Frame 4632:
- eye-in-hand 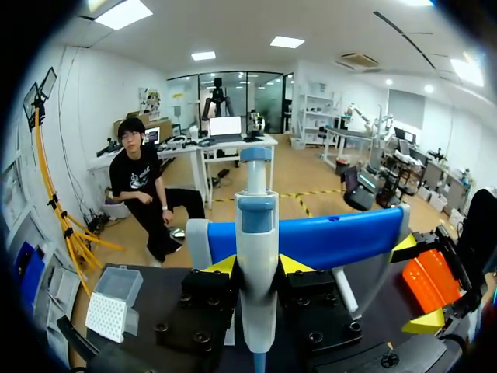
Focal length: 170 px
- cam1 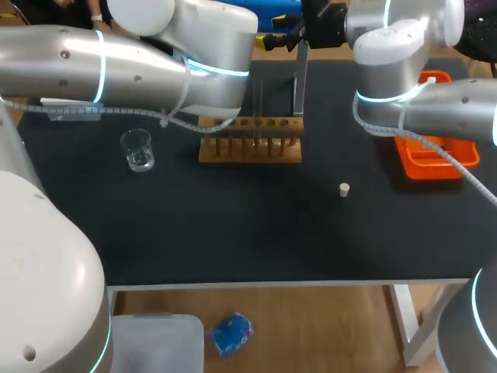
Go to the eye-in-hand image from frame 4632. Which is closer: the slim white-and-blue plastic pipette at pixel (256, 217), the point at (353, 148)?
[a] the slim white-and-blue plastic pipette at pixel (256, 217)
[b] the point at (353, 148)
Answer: a
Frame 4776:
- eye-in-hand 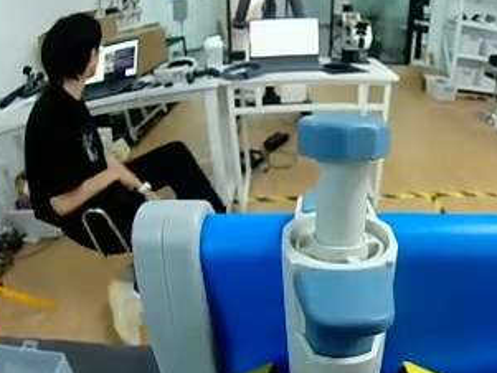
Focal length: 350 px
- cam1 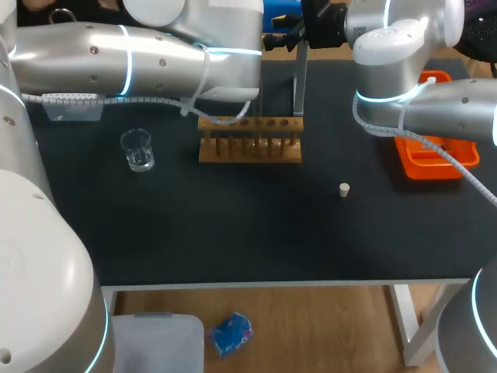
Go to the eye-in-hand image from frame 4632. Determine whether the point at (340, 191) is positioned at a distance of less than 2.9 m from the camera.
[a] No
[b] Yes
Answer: b
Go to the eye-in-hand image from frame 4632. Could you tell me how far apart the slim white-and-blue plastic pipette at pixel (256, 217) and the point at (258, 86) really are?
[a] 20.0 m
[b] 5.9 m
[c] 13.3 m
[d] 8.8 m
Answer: b
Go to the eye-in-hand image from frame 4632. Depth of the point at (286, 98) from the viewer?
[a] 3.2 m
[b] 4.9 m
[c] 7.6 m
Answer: b
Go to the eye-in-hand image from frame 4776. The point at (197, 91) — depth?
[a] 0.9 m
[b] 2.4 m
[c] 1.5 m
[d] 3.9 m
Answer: c
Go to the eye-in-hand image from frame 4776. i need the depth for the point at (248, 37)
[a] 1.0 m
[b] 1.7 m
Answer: b
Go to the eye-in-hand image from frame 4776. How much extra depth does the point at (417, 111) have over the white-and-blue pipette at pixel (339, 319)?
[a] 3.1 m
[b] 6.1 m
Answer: a
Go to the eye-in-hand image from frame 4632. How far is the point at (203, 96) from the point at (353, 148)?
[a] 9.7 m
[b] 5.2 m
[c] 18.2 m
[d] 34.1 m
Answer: b
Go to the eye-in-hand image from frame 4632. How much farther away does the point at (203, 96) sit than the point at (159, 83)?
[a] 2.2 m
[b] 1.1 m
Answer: b
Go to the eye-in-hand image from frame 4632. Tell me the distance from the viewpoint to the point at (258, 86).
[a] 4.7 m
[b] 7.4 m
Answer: a
